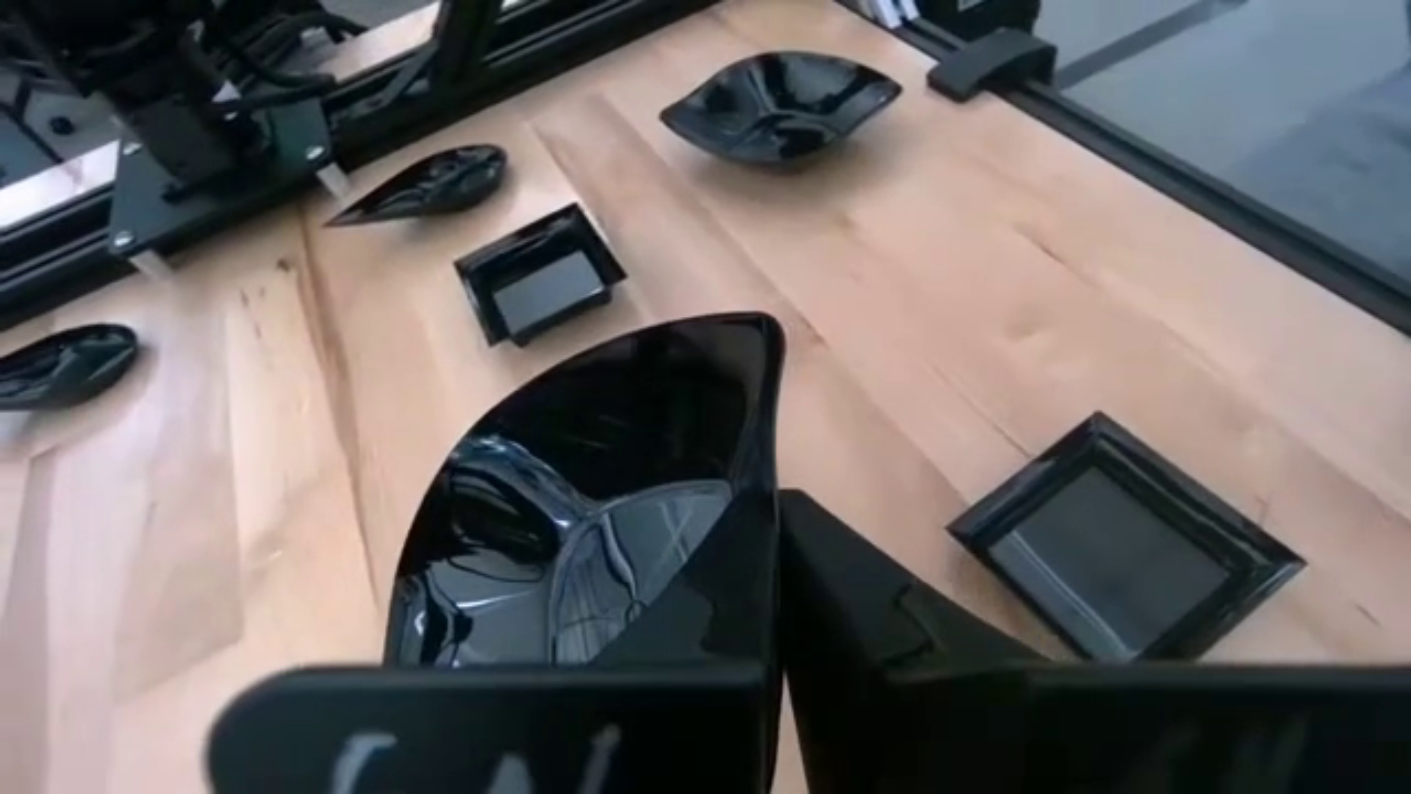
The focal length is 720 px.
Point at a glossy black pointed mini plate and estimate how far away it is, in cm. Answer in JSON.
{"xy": [781, 102], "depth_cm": 33.3}
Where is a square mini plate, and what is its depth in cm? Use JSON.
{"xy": [1118, 548], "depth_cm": 19.5}
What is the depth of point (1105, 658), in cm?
18.0
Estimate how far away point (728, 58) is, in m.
0.409
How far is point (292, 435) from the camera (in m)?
0.297
